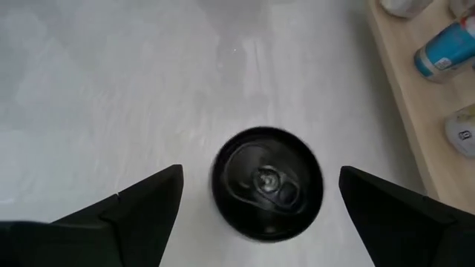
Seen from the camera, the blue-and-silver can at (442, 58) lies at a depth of 27.2 cm.
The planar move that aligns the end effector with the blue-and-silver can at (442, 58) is 21.8 cm right and 4.1 cm up.
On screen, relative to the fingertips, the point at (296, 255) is lower.
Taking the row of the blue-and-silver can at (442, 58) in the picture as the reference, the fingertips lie below it.
